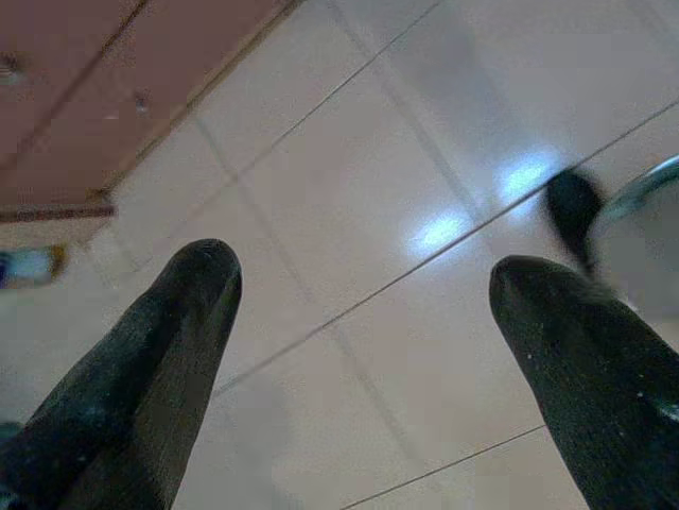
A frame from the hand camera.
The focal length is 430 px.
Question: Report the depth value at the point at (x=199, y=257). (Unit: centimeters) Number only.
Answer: 9.0

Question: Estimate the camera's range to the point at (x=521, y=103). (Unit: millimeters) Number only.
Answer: 575

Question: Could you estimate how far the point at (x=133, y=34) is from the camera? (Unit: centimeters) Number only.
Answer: 53.0

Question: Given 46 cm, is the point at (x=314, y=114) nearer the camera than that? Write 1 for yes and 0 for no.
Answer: 0

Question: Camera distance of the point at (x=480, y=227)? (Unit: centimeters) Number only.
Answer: 61.5

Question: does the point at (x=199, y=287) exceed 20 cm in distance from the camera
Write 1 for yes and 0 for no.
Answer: 0

